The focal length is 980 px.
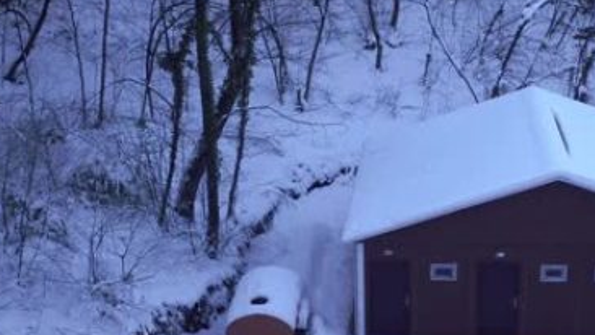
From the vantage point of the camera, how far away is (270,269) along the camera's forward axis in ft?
50.1

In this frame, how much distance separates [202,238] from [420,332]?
14.3 feet

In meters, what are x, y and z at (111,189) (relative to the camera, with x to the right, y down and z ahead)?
(-3.28, 0.39, 17.61)

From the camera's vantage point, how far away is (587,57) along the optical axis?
81.0 feet

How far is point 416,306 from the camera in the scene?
1478 cm

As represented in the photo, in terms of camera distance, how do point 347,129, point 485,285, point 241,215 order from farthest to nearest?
point 347,129
point 241,215
point 485,285

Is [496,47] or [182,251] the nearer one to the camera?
[182,251]

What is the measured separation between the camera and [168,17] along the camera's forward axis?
2404 centimetres

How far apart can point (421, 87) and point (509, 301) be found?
1056cm

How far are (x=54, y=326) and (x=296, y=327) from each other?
11.2 feet

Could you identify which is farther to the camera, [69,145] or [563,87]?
[563,87]

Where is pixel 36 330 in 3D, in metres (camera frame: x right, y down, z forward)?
(-3.39, 2.14, 13.01)

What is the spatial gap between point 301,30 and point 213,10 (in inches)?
96.3

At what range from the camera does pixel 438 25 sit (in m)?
26.7

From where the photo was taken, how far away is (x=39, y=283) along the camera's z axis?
14036 mm

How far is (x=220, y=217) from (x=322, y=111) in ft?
19.3

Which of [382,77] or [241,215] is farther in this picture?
[382,77]

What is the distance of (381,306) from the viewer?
48.9 feet

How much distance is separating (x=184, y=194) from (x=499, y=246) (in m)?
5.75

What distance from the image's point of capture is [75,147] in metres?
18.9

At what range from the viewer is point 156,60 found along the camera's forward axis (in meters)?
22.7

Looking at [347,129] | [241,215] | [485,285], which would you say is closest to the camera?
[485,285]

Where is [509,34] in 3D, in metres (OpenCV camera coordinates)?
(5.75, -3.59, 26.22)
